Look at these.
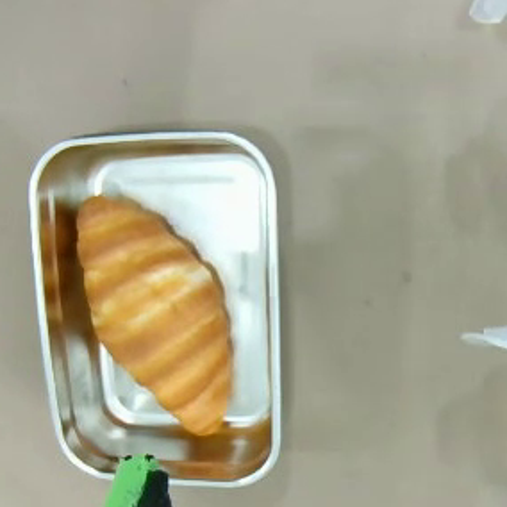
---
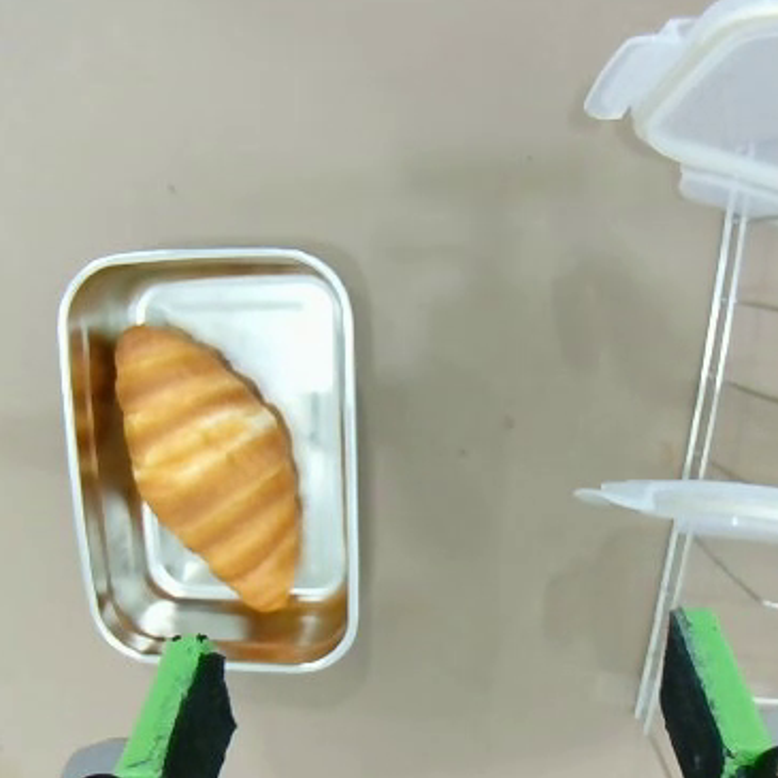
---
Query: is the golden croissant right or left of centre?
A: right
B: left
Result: B
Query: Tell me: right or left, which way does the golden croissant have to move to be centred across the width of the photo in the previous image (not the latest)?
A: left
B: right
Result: B
